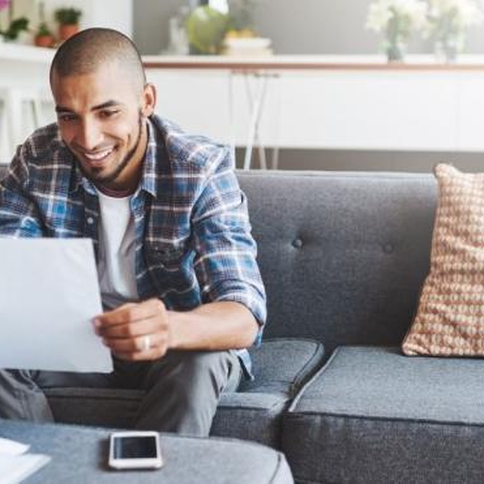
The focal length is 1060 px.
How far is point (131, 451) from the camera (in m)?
1.334
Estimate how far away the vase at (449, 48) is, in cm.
565.6
